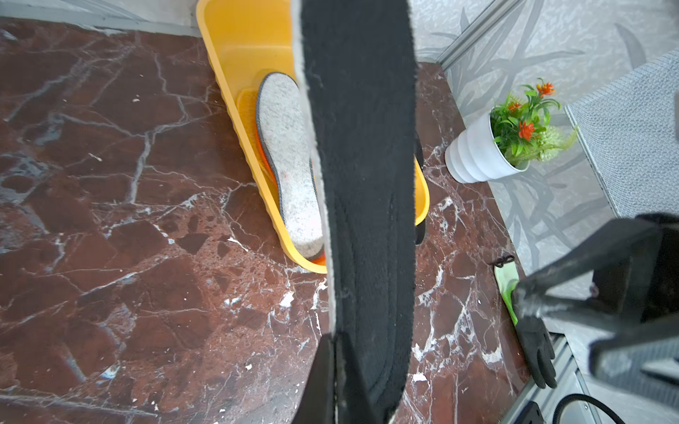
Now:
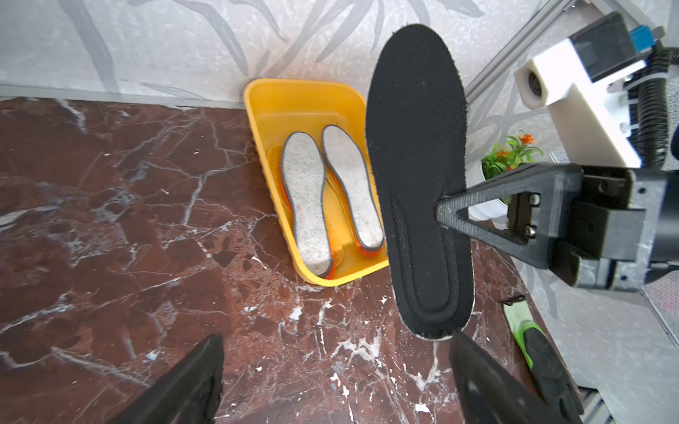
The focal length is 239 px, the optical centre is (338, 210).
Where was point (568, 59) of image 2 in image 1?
out of view
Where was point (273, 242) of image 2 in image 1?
[253, 218]
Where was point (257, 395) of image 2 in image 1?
[249, 395]
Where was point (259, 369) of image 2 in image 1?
[249, 367]
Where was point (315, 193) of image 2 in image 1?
[302, 155]
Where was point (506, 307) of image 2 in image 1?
[496, 269]
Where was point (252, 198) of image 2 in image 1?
[222, 162]
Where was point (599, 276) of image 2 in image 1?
out of view
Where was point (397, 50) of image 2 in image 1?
moved
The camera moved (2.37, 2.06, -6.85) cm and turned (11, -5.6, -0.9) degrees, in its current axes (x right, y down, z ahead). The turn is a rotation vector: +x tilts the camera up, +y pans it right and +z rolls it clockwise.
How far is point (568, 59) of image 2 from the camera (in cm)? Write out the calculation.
Match in image 1: out of view, so can't triangulate
Depth ≈ 14.5 cm
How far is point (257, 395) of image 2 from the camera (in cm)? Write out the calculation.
Match in image 1: (249, 395)
Lens distortion: small, but non-square pixels can throw off triangulation
Depth ≈ 30.0 cm
